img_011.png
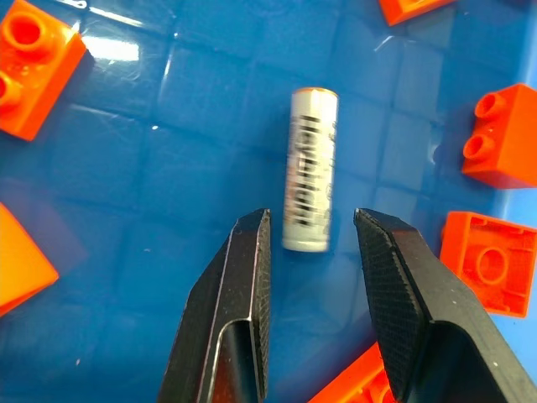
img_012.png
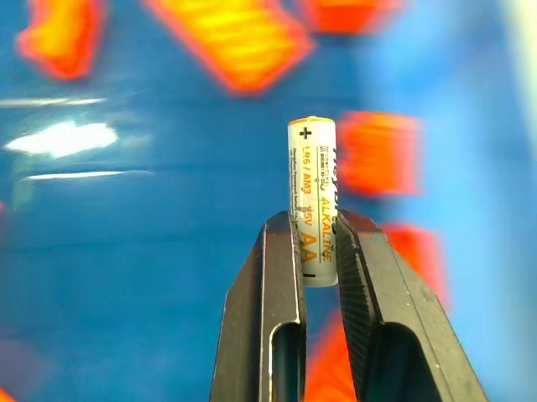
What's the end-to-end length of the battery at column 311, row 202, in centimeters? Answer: 4.7 cm
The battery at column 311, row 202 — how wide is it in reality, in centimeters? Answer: 1.3 cm
